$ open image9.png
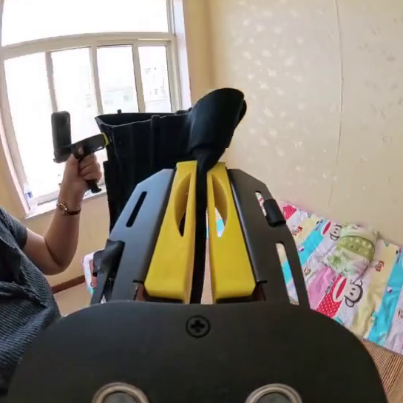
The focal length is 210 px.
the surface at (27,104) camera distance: 111.6 centimetres
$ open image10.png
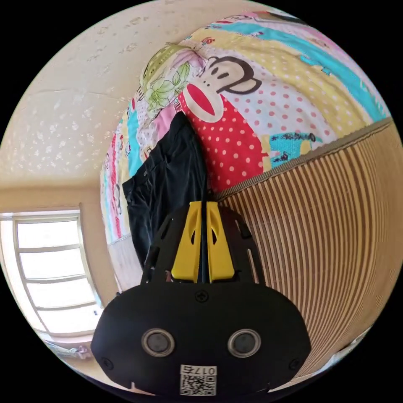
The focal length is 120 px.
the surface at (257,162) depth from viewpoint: 11.6 centimetres
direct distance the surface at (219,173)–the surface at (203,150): 4.3 centimetres
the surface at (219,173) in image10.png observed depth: 14.5 centimetres
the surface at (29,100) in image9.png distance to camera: 111.1 centimetres
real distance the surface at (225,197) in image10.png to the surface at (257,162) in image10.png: 5.5 centimetres
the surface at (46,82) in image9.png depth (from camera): 113.5 centimetres
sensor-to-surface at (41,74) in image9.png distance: 108.3 centimetres
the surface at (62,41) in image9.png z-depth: 104.9 centimetres
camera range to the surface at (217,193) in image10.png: 15.0 centimetres
